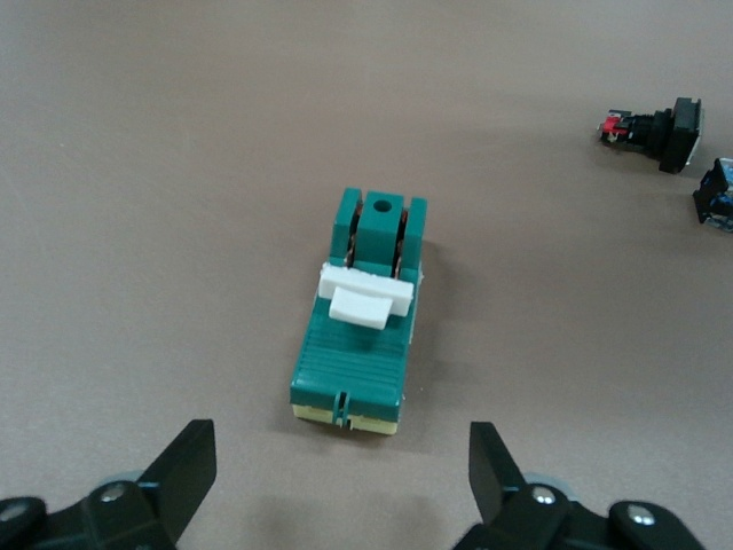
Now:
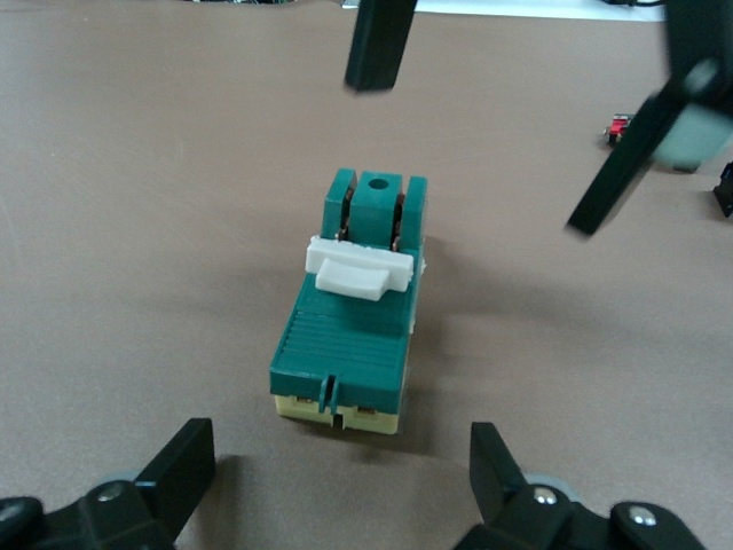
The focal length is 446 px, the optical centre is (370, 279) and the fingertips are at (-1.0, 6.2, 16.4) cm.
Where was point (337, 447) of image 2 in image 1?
[345, 445]
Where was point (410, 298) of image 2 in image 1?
[410, 318]
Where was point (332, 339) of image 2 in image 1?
[342, 358]
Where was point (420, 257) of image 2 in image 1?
[419, 273]
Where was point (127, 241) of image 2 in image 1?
[144, 241]
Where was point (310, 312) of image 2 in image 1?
[323, 332]
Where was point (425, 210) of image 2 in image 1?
[425, 231]
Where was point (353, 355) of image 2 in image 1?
[361, 373]
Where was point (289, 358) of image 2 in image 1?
[306, 374]
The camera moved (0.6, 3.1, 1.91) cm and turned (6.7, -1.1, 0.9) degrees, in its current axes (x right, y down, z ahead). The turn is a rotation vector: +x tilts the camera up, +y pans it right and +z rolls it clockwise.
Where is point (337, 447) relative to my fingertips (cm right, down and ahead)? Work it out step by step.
In image 1: (345, 445)
Lens distortion: small
With the camera's turn undone = (345, 445) rotated by (-6.7, 1.1, -0.9) degrees = (356, 508)
Shift in y = 508 - 447 = 61 px
Pixels from centre = 508 - 279 = 229 px
Depth = (focal length * move down - pixels from centre * move ahead) / shift = (446 * 3.1 - 229 * 1.91) / 61 = (1382.6 - 437.39) / 61 = 945.21 / 61 = 15.5 cm
Right of the camera = (x - centre x) * depth / focal length = (337 - 370) * 15.5 / 446 = -1.1 cm
Down from the camera = (y - centre y) * depth / focal length = (447 - 279) * 15.5 / 446 = 5.8 cm
Offset = (right, down, depth) - fingertips = (-1.1, 5.8, 15.5) - (-1.0, 6.2, 16.4) = (-0.1, -0.4, -0.9) cm
Between the fingers? yes
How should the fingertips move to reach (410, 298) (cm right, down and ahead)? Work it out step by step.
In image 1: (410, 318)
Lens distortion: small
With the camera's turn undone = (410, 318) rotated by (-6.7, 1.1, -0.9) degrees = (420, 371)
Shift in y = 371 - 298 = 73 px
Pixels from centre = 371 - 279 = 92 px
Depth = (focal length * move down - pixels from centre * move ahead) / shift = (446 * 3.1 - 92 * 1.91) / 73 = (1382.6 - 175.72) / 73 = 1206.88 / 73 = 16.5 cm
Right of the camera = (x - centre x) * depth / focal length = (410 - 370) * 16.5 / 446 = 1.5 cm
Down from the camera = (y - centre y) * depth / focal length = (298 - 279) * 16.5 / 446 = 0.7 cm
Offset = (right, down, depth) - fingertips = (1.5, 0.7, 16.5) - (-1.0, 6.2, 16.4) = (2.5, -5.5, 0.1) cm
Between the fingers? no
